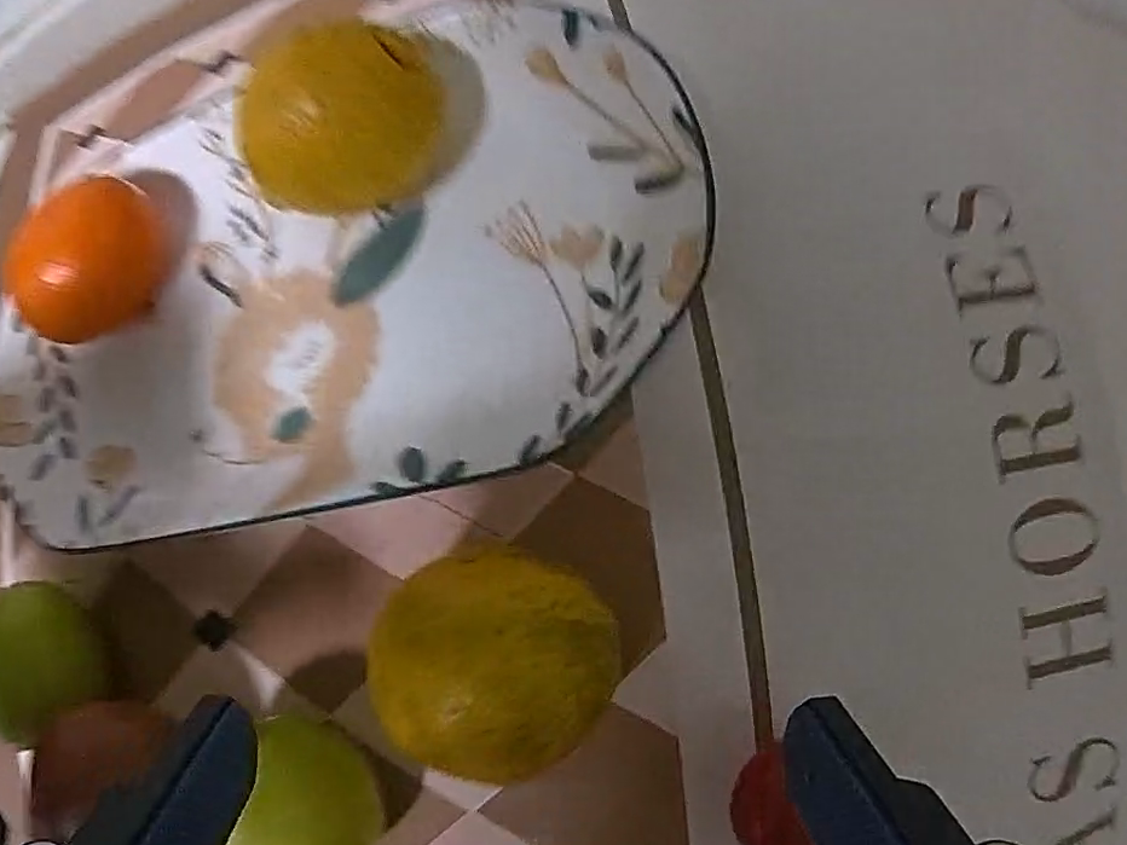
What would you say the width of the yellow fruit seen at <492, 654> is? 2.1 inches.
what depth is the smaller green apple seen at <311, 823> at 6.5 inches.
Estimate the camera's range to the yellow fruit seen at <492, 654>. 5.9 inches.
